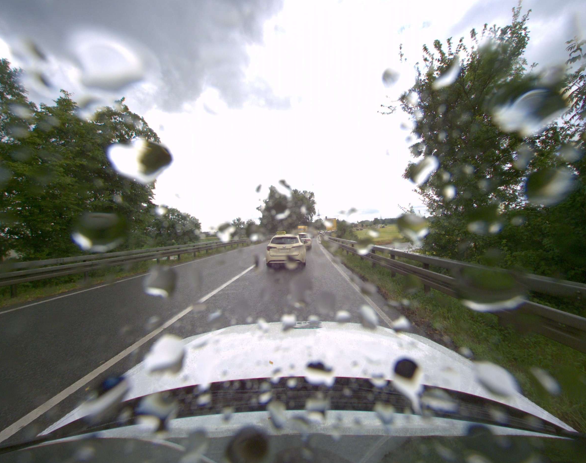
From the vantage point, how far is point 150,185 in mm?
15047

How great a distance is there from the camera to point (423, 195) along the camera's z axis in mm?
8467

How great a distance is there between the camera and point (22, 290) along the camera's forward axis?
777 centimetres

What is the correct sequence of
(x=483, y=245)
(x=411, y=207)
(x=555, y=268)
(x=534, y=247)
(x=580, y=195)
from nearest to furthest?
1. (x=580, y=195)
2. (x=555, y=268)
3. (x=534, y=247)
4. (x=483, y=245)
5. (x=411, y=207)

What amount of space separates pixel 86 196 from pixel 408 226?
1327 cm

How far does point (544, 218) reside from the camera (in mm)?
5208

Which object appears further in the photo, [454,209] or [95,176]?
[95,176]

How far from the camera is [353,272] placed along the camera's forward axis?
8649 millimetres

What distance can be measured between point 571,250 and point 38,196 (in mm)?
15077

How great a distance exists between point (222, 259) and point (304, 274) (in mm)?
6117

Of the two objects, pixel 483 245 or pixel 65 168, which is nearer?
pixel 483 245

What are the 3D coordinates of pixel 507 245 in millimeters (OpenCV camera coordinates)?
(5316, 335, 5781)

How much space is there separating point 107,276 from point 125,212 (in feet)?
16.7

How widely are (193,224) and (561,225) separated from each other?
54297 mm

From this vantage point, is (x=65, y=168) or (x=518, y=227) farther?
(x=65, y=168)

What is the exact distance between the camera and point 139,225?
14456 millimetres

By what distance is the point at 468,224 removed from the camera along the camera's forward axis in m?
6.29

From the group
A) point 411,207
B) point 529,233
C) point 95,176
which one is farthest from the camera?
point 95,176

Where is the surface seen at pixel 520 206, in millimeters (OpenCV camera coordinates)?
(5548, -596, 5689)

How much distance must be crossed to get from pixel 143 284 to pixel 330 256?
993 centimetres

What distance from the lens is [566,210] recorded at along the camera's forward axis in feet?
14.4

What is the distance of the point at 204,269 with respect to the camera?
34.4ft

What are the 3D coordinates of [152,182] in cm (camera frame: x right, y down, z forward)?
(-836, -290, 1450)
